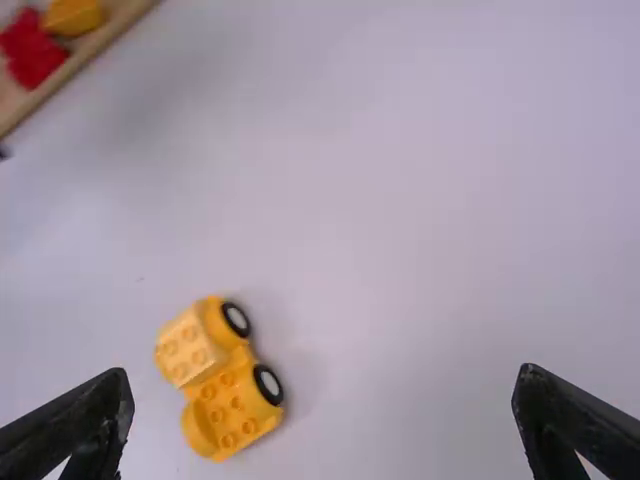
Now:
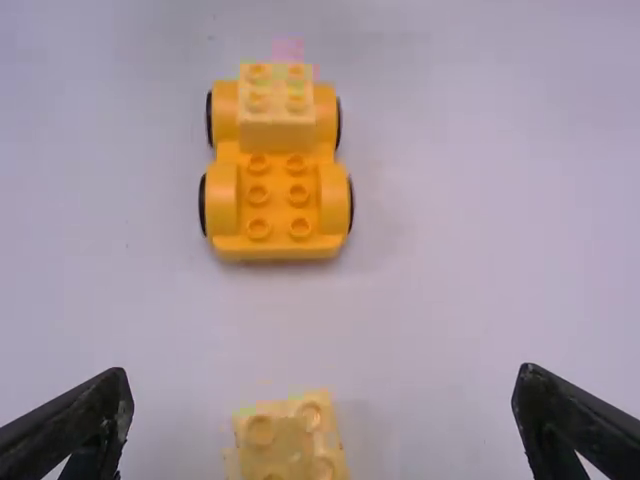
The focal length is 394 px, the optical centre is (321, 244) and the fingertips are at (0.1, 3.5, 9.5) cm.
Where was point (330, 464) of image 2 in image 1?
out of view
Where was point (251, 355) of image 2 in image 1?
out of view
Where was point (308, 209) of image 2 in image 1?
[246, 411]
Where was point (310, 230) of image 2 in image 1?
[254, 425]
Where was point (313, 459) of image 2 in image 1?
out of view
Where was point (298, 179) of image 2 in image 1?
[233, 389]
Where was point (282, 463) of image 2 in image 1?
out of view
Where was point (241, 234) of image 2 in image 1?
[221, 448]
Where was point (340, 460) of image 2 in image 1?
out of view
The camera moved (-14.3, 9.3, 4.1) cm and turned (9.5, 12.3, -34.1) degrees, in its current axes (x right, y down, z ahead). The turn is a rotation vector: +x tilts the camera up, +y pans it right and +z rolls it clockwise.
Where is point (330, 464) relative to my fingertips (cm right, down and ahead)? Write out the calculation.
In image 1: out of view, so can't triangulate
Estimated depth ~ 12.0 cm
Right of the camera = (x - centre x) * depth / focal length = (330 - 321) * 12.0 / 394 = 0.3 cm
Down from the camera = (y - centre y) * depth / focal length = (464 - 244) * 12.0 / 394 = 6.7 cm
From the fingertips = (right, down, depth) - fingertips = (0.3, 6.7, 12.0) - (0.1, 3.5, 9.5) = (0.2, 3.2, 2.5) cm
Between the fingers? no
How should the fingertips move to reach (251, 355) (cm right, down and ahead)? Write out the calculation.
In image 1: out of view, so can't triangulate
Estimated depth ~ 15.1 cm
Right of the camera = (x - centre x) * depth / focal length = (251 - 321) * 15.1 / 394 = -2.7 cm
Down from the camera = (y - centre y) * depth / focal length = (355 - 244) * 15.1 / 394 = 4.3 cm
From the fingertips = (right, down, depth) - fingertips = (-2.7, 4.3, 15.1) - (0.1, 3.5, 9.5) = (-2.8, 0.8, 5.6) cm
Between the fingers? no
